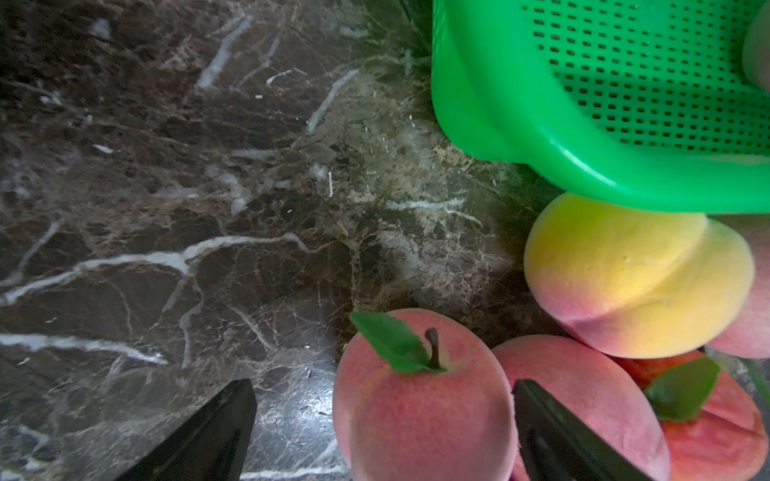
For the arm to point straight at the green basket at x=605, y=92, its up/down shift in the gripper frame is 8.9 cm up.
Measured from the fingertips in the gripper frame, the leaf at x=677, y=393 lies 14.3 cm to the right, 3.3 cm down and 2.3 cm forward.
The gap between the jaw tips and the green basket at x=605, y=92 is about 21.3 cm.
